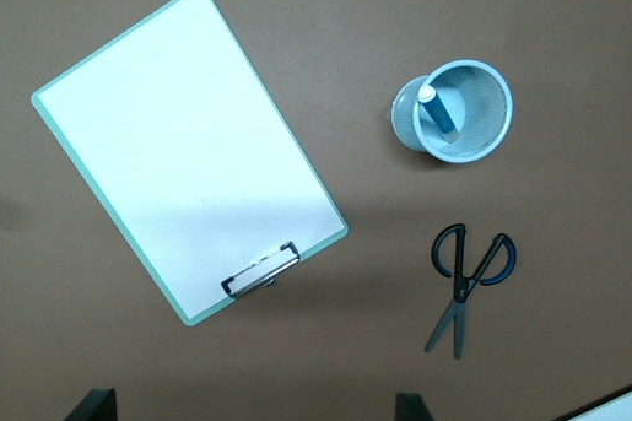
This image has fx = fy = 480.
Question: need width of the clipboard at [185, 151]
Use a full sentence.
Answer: The real width of the clipboard at [185, 151] is roughly 22 cm.

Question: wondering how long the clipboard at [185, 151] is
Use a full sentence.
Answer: The object referred to as the clipboard at [185, 151] is roughly 31 cm long.

